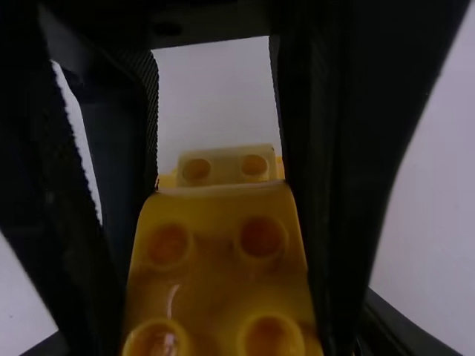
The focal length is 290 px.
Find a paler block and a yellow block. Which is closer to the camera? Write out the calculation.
Paler block: at (225, 165), depth ≈ 8.4 cm
Yellow block: at (214, 288), depth ≈ 5.5 cm
Compare the depths: 5.5 < 8.4
Closer to the camera: yellow block
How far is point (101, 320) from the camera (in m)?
0.048
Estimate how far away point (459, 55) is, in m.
0.188
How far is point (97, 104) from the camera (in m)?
0.074
